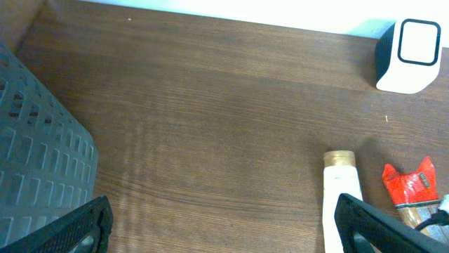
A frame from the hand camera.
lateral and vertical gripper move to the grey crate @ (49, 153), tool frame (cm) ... left: 20.6, down: 7.2
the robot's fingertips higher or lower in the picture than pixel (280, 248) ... higher
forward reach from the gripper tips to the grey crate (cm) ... 15.2
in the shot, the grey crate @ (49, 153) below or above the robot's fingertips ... above
